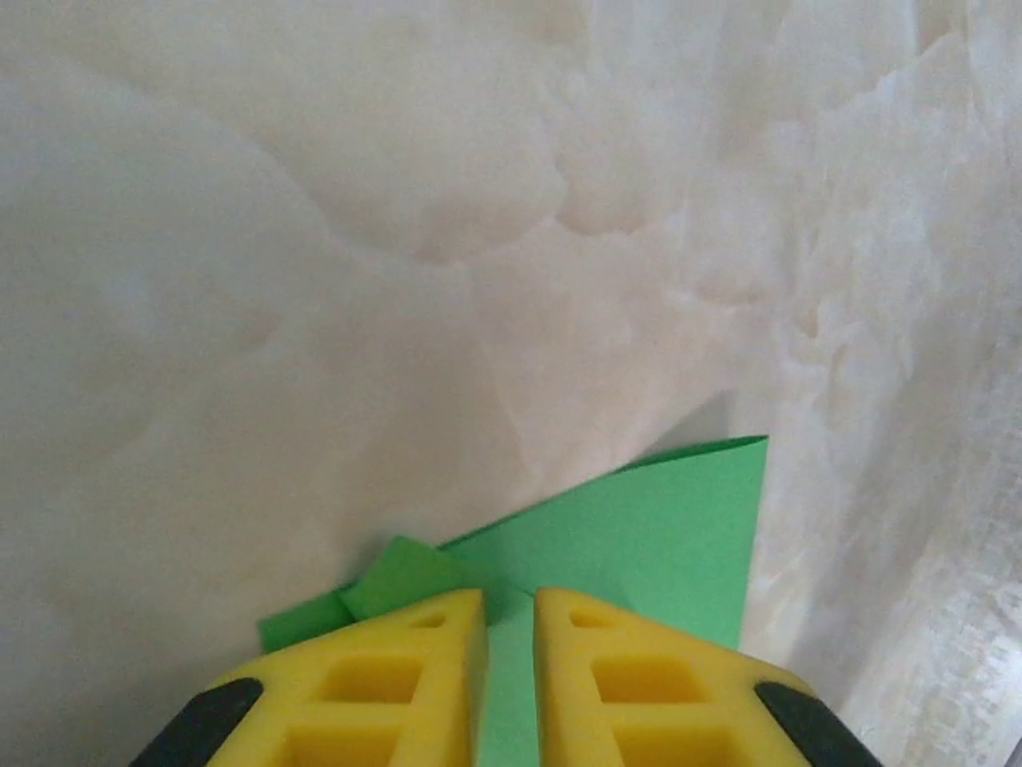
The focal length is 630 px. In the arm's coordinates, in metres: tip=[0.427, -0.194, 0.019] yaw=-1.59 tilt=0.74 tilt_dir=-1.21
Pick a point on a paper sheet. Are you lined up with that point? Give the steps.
Paper sheet: at (655, 518)
Where the gripper would land if lowered straight down: (494, 610)
Gap right in the picture ≈ 0.036 m
Gap up in the picture ≈ 0.007 m
Picture right, in the arm's axes = (cos(yaw), sin(yaw)) = (cos(-1.59), sin(-1.59)) = (-0.019, -1.000)
Picture up, in the arm's axes = (-sin(yaw), cos(yaw)) = (1.000, -0.019)
Move = gap right × picture right + gap up × picture up = 0.036 × (-0.019, -1.000) + 0.007 × (1.000, -0.019) = (0.006, -0.036) m
Goal = tip + move = (0.427, -0.194) + (0.006, -0.036) = (0.433, -0.230) m
Length of the move = √(0.006² + (-0.036)²) = 0.036 m
Lined up (within 0.02 m)? 0.036 ≥ 0.02, so no
